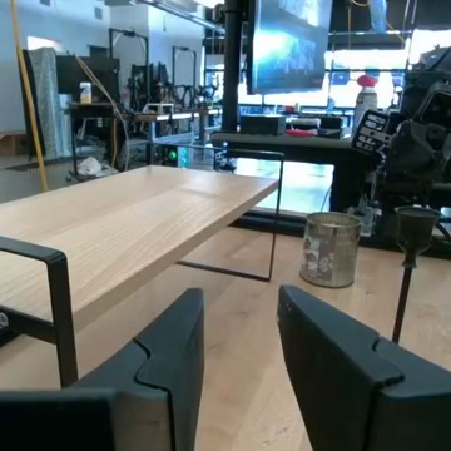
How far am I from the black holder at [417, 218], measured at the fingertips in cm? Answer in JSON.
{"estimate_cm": 24.4}
